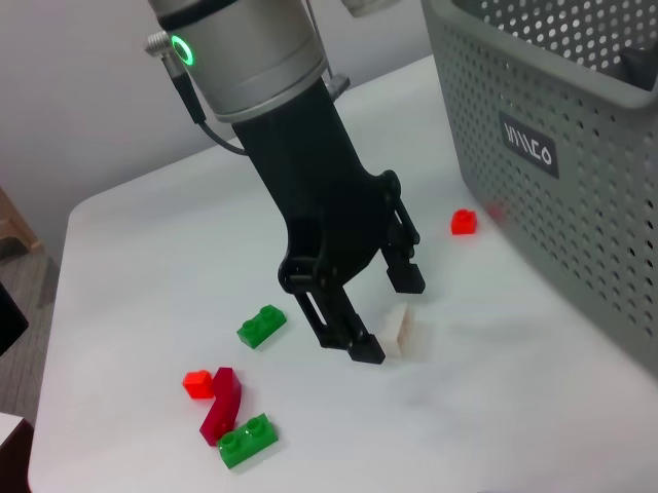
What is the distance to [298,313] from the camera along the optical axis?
430mm

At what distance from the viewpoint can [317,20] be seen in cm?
67.5

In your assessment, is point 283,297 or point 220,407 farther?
point 283,297

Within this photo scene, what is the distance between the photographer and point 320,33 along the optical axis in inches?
26.94

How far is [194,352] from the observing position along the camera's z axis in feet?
1.421

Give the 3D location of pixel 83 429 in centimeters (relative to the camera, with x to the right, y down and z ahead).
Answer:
(-16.3, 11.7, 40.7)

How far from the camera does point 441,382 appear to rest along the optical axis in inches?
13.66

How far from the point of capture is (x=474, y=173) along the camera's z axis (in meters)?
0.426

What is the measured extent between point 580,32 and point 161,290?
381mm

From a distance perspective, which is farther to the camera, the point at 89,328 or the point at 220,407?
the point at 89,328

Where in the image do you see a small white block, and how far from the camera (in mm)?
(398, 332), 366 mm

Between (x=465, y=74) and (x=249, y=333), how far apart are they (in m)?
0.211

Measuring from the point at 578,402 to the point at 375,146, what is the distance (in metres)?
0.332

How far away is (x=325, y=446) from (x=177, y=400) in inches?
4.55

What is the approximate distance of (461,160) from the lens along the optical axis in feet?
1.482

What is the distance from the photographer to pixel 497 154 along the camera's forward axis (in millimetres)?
363

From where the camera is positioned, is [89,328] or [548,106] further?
[89,328]

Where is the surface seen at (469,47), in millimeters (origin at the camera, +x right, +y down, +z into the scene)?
(72, -109, 337)
